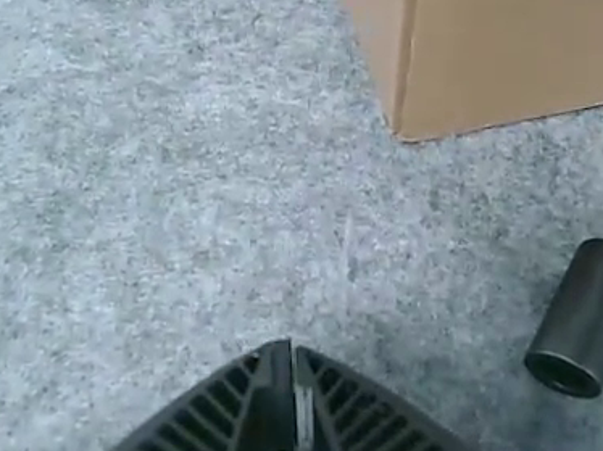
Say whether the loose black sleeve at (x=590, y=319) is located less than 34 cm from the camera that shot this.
yes

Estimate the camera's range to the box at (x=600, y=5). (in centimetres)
It's roughly 17.0 cm from the lens.

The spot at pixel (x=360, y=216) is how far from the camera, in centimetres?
That's 19.2 cm.

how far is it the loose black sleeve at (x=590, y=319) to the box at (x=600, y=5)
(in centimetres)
About 7.4 cm.

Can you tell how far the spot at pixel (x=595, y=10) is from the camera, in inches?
Its depth is about 6.7 in.

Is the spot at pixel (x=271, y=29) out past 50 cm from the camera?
no

